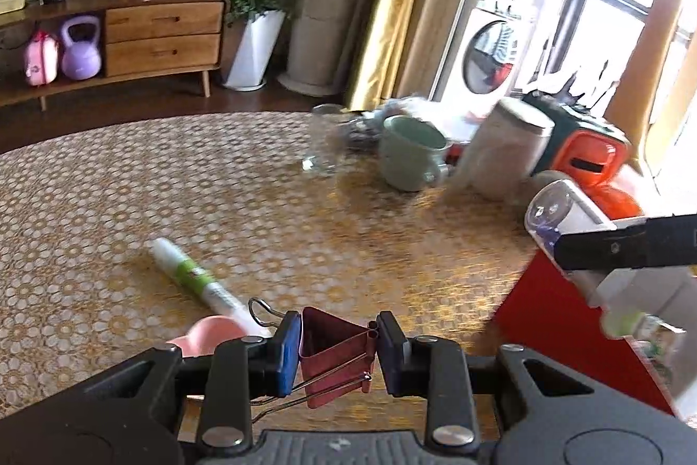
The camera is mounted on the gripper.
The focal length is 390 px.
Picture a shutter sliding down over the image from the top. Which gets covered first: the binder clip @ (337,349) or the mint mug @ (411,152)?
A: the binder clip B: the mint mug
B

With scissors working up from the picture's bottom, which of the mint mug @ (411,152) or the binder clip @ (337,349) do they reach first?
A: the binder clip B: the mint mug
A

Suppose the right side of the image were blacked out. Would the part of the wooden sideboard @ (168,31) be hidden?
A: yes B: no
B

